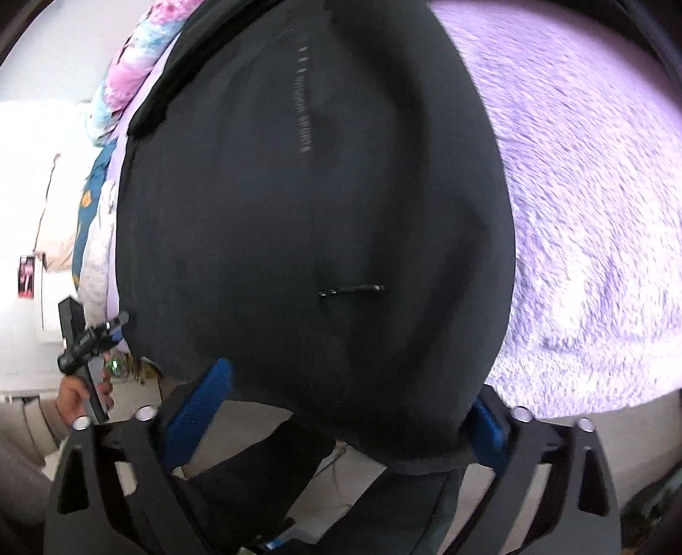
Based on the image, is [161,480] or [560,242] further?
[560,242]

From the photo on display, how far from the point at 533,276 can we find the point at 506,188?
0.091 feet

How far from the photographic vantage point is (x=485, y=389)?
82 millimetres

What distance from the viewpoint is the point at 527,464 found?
43 millimetres

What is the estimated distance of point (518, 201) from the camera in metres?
0.065

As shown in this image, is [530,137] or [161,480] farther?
[530,137]

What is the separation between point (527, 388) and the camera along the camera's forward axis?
7.9 centimetres

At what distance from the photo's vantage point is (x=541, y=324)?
0.220 ft

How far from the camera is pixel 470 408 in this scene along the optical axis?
80mm

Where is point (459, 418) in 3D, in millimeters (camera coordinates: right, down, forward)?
(44, 51, 80)

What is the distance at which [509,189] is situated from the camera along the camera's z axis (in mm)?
66

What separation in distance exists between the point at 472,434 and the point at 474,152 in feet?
0.322

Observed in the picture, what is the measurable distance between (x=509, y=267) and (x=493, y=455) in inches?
2.35

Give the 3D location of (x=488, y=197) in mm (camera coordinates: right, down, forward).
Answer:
(45, -24, 70)

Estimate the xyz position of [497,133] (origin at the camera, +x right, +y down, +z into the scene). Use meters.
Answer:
(0.051, -0.047, 0.067)

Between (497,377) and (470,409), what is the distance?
1.6cm

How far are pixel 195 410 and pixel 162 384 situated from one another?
4.780ft

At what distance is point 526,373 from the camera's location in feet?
0.252

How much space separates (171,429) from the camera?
0.060 meters
